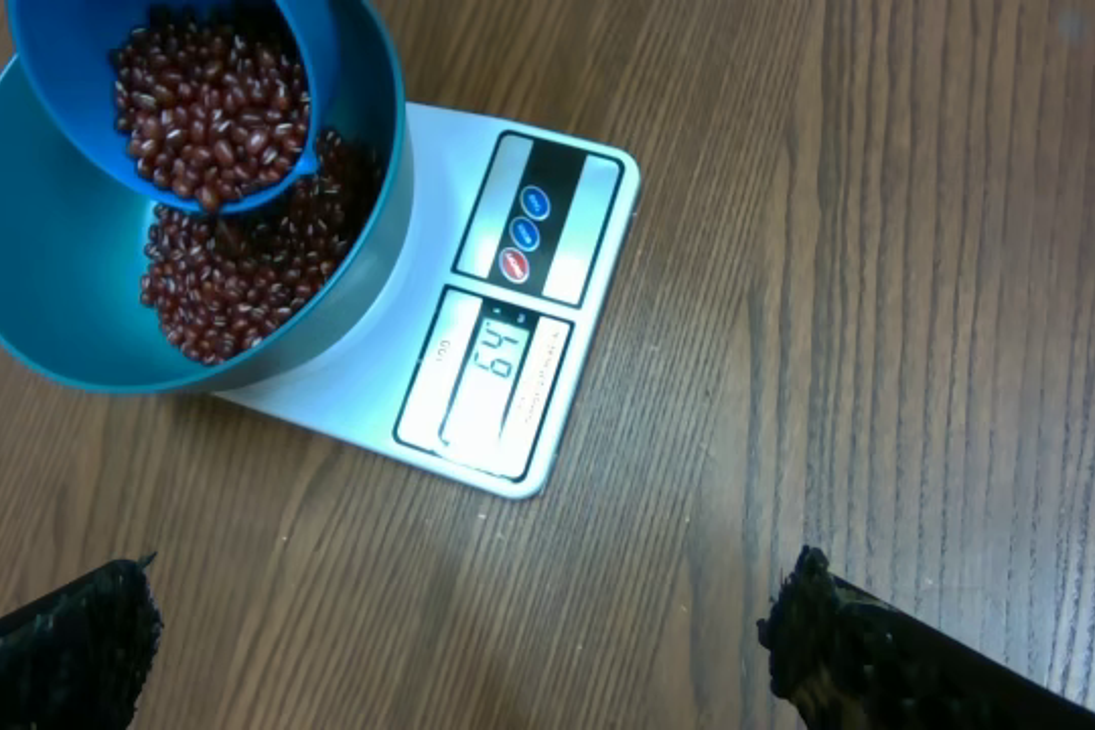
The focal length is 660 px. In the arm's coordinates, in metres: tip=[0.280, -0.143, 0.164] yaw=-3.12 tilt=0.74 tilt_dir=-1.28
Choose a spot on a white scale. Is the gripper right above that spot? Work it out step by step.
White scale: pixel (441, 386)
Spot straight below the gripper: (576, 558)
Error right in the image ≈ -0.050 m
Error up in the image ≈ 0.066 m
Image right, in the arm's axes = (cos(yaw), sin(yaw)) = (cos(-3.12), sin(-3.12)) = (-1.000, -0.022)
Image up, in the arm's axes = (-sin(yaw), cos(yaw)) = (0.022, -1.000)
Move = error right × image right + error up × image up = -0.050 × (-1.000, -0.022) + 0.066 × (0.022, -1.000) = (0.051, -0.065) m
New position = tip + move = (0.280, -0.143) + (0.051, -0.065) = (0.331, -0.208) m
Length of the move = √(0.051² + (-0.065)²) = 0.083 m
Lined up (within 0.02 m)? 0.083 ≥ 0.02, so no
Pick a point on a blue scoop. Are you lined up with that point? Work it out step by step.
Blue scoop: pixel (65, 31)
Spot straight below the gripper: (576, 558)
Error right in the image ≈ -0.152 m
Error up in the image ≈ 0.170 m
Image right, in the arm's axes = (cos(yaw), sin(yaw)) = (cos(-3.12), sin(-3.12)) = (-1.000, -0.022)
Image up, in the arm's axes = (-sin(yaw), cos(yaw)) = (0.022, -1.000)
Move = error right × image right + error up × image up = -0.152 × (-1.000, -0.022) + 0.170 × (0.022, -1.000) = (0.156, -0.167) m
New position = tip + move = (0.280, -0.143) + (0.156, -0.167) = (0.436, -0.310) m
Length of the move = √(0.156² + (-0.167)²) = 0.229 m
Lined up (within 0.02 m)? 0.229 ≥ 0.02, so no
